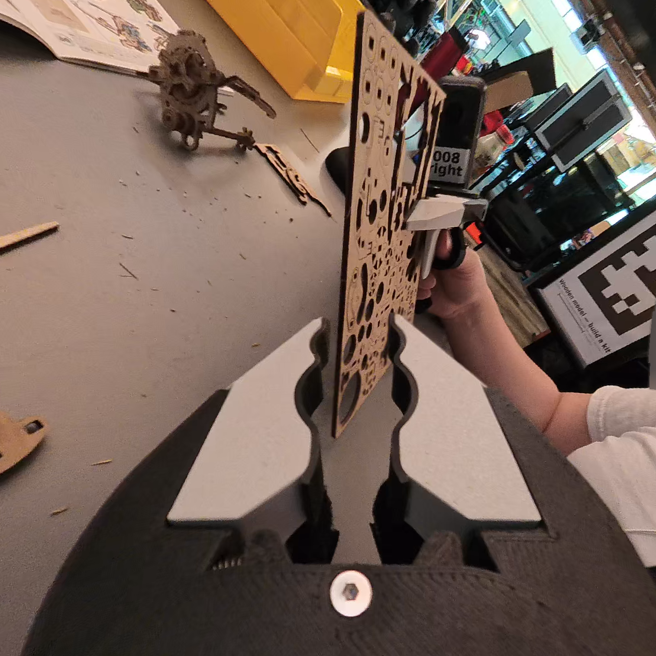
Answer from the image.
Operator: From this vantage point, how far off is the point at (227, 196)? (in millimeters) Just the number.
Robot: 267
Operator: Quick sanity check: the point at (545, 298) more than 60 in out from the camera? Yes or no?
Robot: No
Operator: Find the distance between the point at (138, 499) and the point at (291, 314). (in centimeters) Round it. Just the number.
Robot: 18
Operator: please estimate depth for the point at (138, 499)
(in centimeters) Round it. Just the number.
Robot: 7
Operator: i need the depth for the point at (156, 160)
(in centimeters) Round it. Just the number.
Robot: 24
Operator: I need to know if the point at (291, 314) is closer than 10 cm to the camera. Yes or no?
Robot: No
